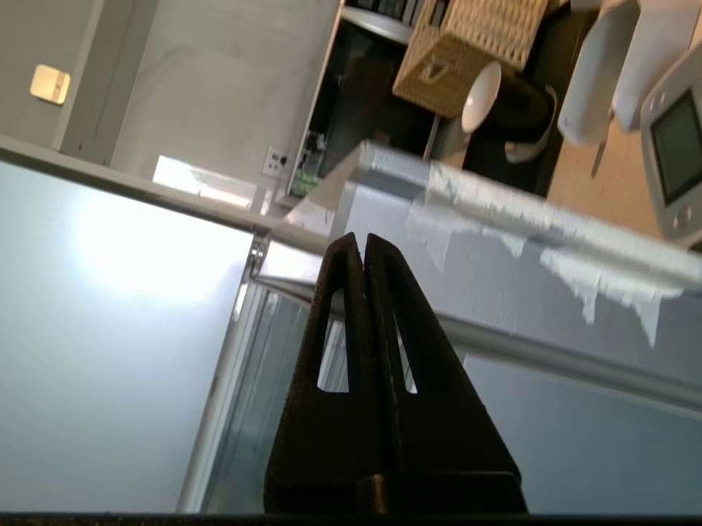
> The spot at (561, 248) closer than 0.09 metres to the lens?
No
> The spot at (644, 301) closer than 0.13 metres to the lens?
No
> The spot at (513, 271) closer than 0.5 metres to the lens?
Yes
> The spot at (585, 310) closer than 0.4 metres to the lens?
Yes
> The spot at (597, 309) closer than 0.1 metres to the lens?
No
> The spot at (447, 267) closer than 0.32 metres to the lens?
Yes
